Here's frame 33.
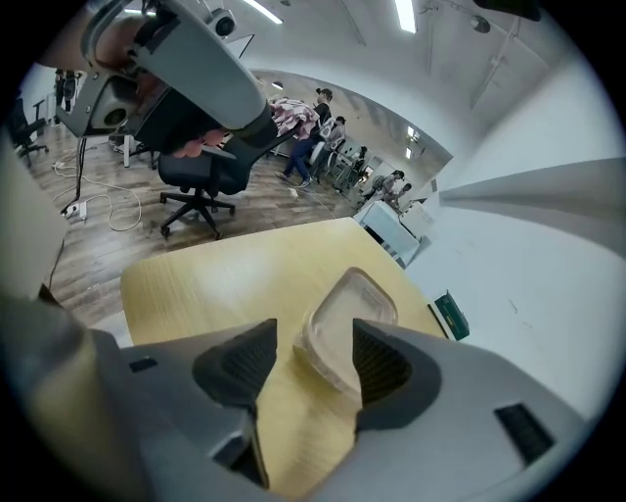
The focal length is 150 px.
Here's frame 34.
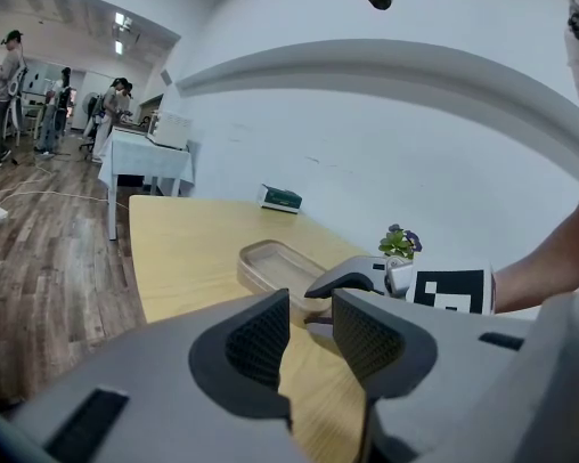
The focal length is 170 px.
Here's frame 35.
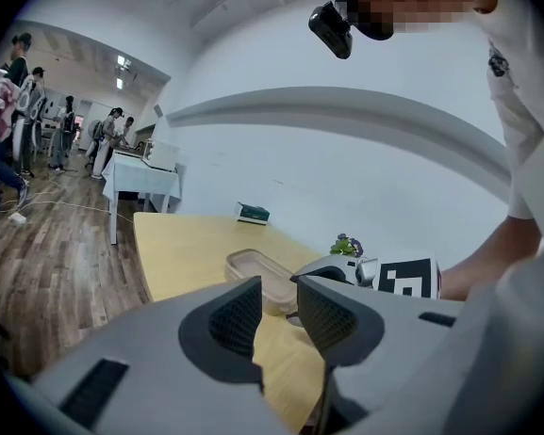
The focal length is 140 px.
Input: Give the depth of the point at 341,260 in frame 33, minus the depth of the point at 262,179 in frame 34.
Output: -22.9 in
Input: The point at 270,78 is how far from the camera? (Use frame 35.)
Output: about 24.6 in
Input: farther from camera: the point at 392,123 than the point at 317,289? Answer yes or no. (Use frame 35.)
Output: yes
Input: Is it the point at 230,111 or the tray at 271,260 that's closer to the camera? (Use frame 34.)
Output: the tray at 271,260
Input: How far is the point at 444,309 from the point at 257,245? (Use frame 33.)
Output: about 21.6 in
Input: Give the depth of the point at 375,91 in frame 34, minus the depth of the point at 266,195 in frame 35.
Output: -12.5 in
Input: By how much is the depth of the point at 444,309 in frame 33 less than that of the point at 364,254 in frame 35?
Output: 8.3 in
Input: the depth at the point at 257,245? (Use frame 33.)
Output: about 8.5 in
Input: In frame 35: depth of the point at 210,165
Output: about 43.4 in
